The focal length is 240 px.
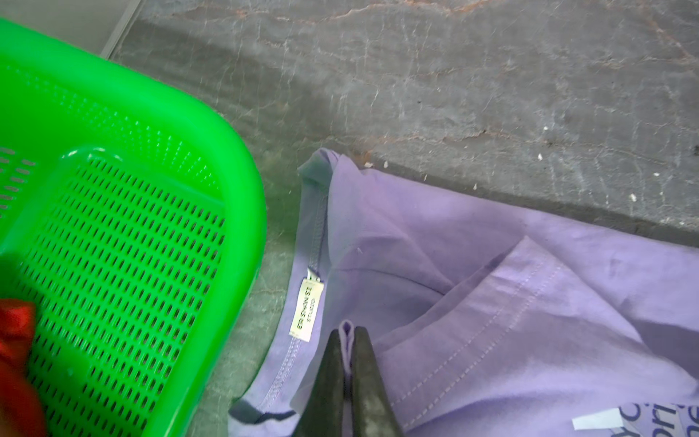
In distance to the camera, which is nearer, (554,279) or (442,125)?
(554,279)

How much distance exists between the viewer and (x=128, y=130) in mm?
158

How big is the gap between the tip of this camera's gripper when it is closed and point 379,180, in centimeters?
12.6

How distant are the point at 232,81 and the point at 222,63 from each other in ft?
0.07

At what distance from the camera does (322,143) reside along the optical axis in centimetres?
20.8

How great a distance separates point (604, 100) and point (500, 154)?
10.0 cm

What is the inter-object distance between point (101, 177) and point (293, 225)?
167 mm

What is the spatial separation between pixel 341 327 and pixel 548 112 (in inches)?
9.25

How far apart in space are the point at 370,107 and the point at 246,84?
11.4 centimetres

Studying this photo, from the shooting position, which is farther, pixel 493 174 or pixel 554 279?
pixel 493 174

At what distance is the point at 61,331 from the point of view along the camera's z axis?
7.21 inches

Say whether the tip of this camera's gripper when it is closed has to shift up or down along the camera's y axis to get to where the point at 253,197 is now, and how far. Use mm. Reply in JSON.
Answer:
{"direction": "up", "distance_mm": 55}

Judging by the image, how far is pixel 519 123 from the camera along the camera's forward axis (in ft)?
0.67

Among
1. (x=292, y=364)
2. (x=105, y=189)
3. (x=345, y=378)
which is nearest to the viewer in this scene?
(x=345, y=378)

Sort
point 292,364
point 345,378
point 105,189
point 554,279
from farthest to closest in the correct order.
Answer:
point 105,189 → point 292,364 → point 554,279 → point 345,378

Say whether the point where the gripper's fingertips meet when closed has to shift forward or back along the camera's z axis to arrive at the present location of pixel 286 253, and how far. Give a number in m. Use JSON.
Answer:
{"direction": "forward", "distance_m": 0.098}

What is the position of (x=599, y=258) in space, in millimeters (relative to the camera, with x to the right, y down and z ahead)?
(180, 33, 176)

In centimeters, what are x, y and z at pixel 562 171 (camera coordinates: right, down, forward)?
(17.0, -2.8, 19.5)

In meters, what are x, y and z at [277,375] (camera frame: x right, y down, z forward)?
(-0.052, 0.112, 0.176)

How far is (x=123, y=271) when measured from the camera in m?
0.19

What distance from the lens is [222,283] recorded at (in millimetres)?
96

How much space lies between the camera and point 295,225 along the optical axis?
196mm

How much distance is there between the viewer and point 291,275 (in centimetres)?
18.8

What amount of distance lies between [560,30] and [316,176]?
24.9cm

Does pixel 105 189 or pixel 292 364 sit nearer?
pixel 292 364

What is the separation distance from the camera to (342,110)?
0.698 ft

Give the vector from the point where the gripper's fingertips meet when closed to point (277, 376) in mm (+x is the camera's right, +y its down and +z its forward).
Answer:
(-51, 62, 82)
